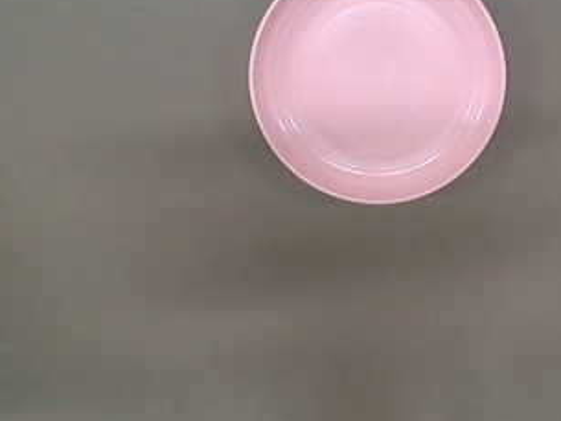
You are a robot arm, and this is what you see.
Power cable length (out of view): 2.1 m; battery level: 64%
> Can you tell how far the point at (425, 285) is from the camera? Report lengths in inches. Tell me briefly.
It's roughly 24.5 inches from the lens.
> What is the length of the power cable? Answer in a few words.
2.1 m
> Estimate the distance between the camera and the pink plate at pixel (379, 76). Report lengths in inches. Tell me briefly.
Looks like 22.2 inches.
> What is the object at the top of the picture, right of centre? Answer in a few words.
A shallow plate
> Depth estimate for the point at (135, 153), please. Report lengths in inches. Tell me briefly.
Depth: 24.1 inches.
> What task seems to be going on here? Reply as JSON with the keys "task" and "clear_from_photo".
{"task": "unknown, nothing is being handled in view", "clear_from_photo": false}
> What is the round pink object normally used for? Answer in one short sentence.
It is normally used for holding or serving food.
